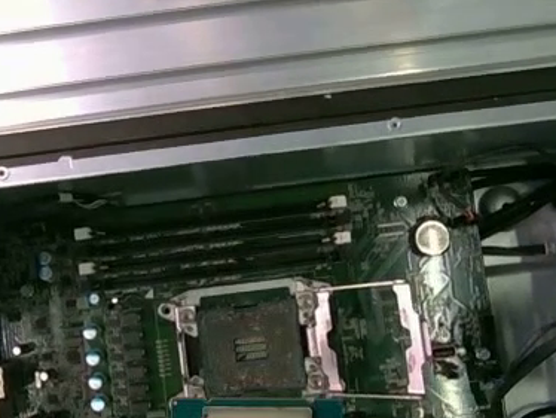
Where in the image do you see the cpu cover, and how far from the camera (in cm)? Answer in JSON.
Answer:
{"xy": [373, 341], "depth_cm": 34.9}

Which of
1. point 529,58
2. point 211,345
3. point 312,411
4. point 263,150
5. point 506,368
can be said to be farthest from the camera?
point 529,58

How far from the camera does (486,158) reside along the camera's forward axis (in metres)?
0.35

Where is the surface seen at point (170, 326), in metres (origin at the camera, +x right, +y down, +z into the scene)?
(-0.063, 0.069, 0.340)

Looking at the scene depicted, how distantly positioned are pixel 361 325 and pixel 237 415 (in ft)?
0.67

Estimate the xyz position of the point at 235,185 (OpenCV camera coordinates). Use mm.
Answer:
(-24, -13, 333)

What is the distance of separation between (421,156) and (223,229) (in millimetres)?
117

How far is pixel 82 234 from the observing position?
32.6 centimetres

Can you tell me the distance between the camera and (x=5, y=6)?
1.238ft

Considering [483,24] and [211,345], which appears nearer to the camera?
[211,345]

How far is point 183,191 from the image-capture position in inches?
13.22

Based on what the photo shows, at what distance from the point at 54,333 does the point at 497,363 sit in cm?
26.0

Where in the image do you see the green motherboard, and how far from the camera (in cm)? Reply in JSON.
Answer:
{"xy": [448, 383], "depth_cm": 35.0}

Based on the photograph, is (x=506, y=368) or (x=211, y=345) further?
(x=506, y=368)

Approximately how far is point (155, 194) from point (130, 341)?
87 mm

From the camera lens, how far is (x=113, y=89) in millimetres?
377

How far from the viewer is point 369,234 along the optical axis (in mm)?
356

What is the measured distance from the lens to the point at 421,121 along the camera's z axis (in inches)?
8.29

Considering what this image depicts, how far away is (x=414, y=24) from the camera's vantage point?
396mm
